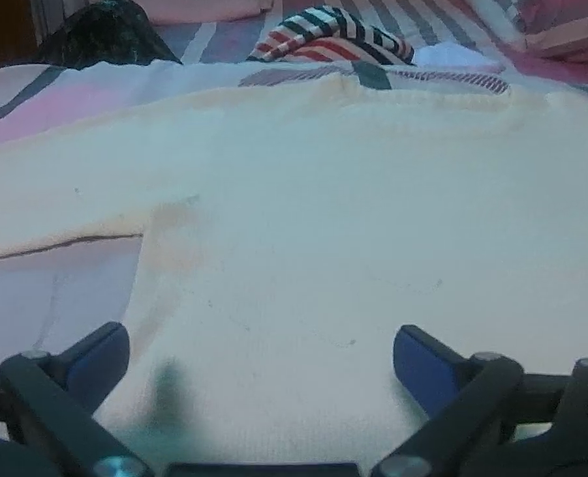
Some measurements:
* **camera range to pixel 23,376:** 85 mm.
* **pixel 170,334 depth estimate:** 201 mm.
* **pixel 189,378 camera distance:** 185 mm.
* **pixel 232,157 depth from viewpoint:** 301 mm.
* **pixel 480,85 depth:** 377 mm.
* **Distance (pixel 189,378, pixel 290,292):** 61 mm.
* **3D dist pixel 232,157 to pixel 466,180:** 147 mm.
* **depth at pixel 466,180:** 284 mm.
